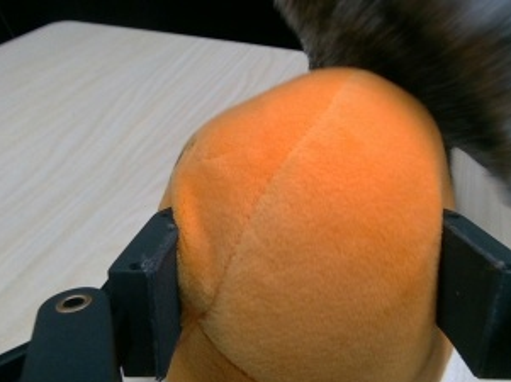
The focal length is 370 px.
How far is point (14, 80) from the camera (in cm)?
39.1
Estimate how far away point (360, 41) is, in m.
0.122
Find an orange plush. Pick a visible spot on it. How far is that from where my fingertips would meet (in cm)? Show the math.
Where the fingertips would meet: pixel (305, 225), depth ≈ 11.2 cm
Orange plush: pixel (308, 196), depth ≈ 7.6 cm
Ahead = object depth − fingertip depth = 7.6 − 11.2 = -3.6 cm
Right of the fingertips ≈ -0.3 cm
Down from the fingertips ≈ -0.8 cm
Total distance = √(ahead² + right² + down²) = √((-3.6)² + (-0.3)² + (-0.8)²) = 3.7 cm
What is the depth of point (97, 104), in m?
0.352
